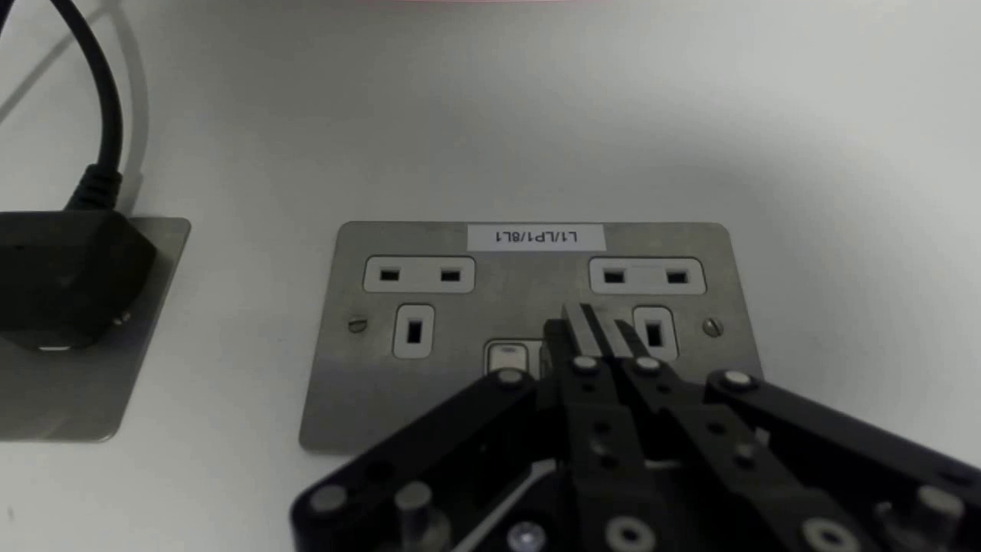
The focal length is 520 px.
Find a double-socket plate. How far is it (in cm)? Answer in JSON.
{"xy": [528, 294], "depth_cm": 18.5}
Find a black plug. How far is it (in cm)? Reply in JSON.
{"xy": [69, 280], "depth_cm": 16.6}
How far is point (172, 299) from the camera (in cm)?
19.0
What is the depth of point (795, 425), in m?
0.104
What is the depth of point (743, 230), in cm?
19.6
